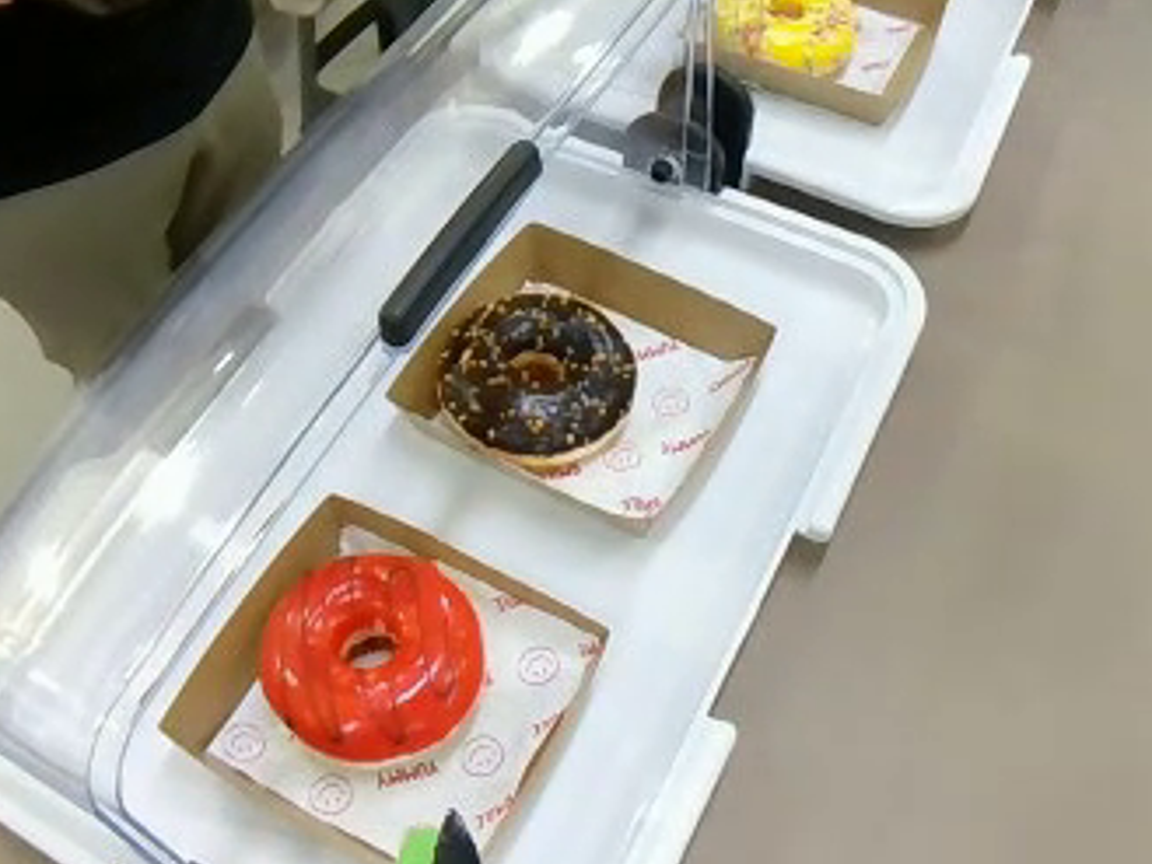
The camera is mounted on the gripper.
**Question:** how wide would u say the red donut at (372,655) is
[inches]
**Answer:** Somewhere near 4 in.

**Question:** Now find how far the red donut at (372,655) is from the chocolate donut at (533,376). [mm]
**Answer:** Roughly 156 mm in a straight line.

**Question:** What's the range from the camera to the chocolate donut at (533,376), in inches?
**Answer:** Approximately 23 in.

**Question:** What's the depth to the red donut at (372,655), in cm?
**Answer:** Depth: 50 cm.

